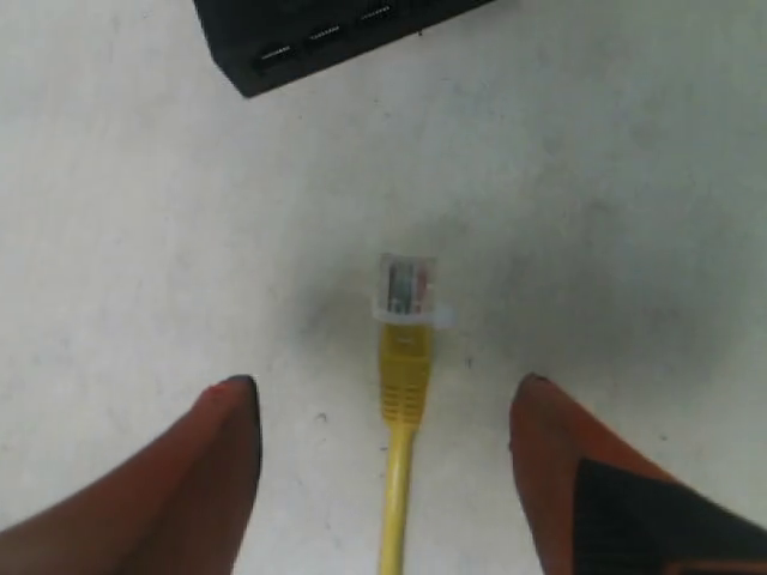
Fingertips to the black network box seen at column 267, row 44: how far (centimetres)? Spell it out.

Nine centimetres.

